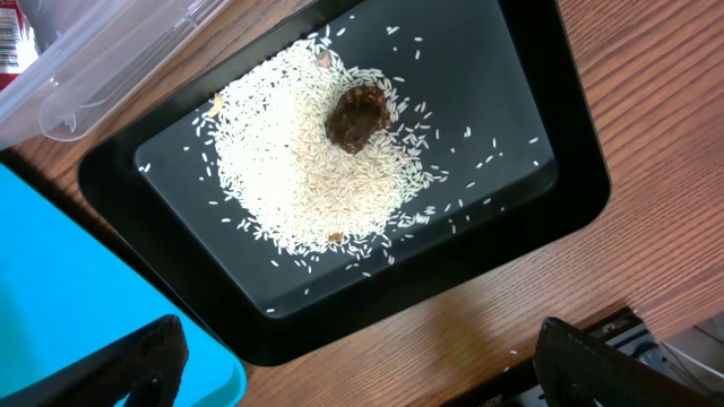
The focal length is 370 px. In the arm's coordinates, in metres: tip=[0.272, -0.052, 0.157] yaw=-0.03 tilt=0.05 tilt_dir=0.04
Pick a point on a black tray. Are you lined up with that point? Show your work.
Black tray: at (551, 196)
Going straight down, the gripper lands at: (348, 157)
Gap right in the image ≈ 0.142 m
Gap up in the image ≈ -0.029 m
Image right, in the arm's axes = (cos(yaw), sin(yaw)) = (cos(-0.03), sin(-0.03)) = (1.000, -0.030)
Image up, in the arm's axes = (-sin(yaw), cos(yaw)) = (0.030, 1.000)
Move = gap right * image right + gap up * image up = 0.142 * (1.000, -0.030) + (-0.029) * (0.030, 1.000) = (0.141, -0.033) m
New position = tip + move = (0.272, -0.052) + (0.141, -0.033) = (0.413, -0.085) m
Distance to move = sqrt(0.141^2 + (-0.033)^2) = 0.145 m
Lined up (within 0.02 m)? 0.145 >= 0.02, so no
